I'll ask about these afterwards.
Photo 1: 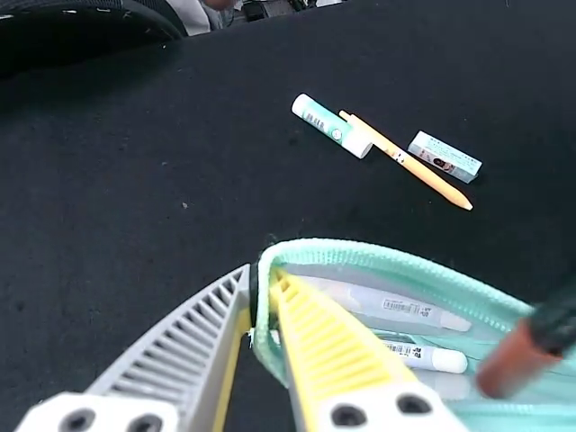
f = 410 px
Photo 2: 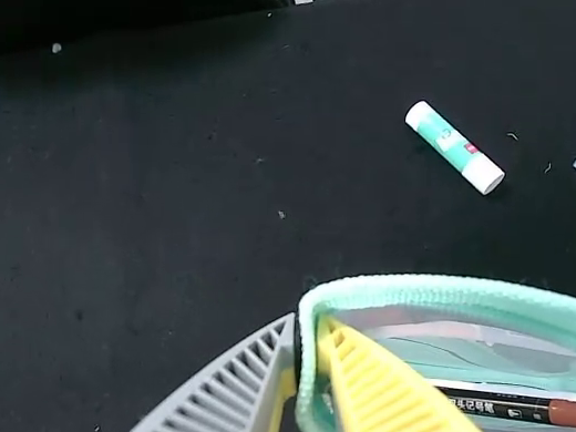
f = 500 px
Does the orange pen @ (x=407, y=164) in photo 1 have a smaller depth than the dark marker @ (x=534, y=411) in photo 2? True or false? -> false
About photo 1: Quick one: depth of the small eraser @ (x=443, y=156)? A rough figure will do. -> 12 inches
